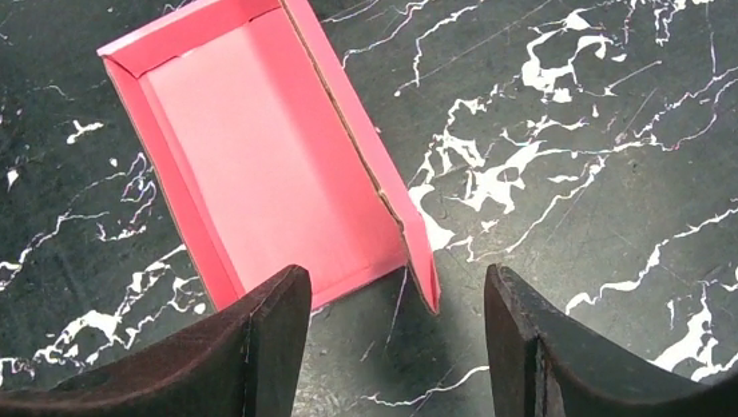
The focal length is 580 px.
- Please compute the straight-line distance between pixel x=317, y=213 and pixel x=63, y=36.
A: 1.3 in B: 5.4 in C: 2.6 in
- B
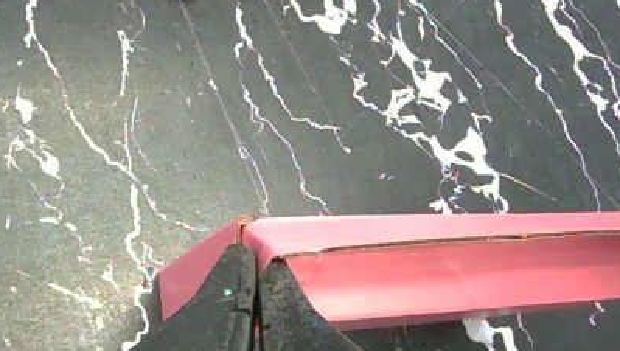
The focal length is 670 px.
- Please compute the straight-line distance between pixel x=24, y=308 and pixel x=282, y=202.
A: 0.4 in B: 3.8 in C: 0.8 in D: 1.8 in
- B
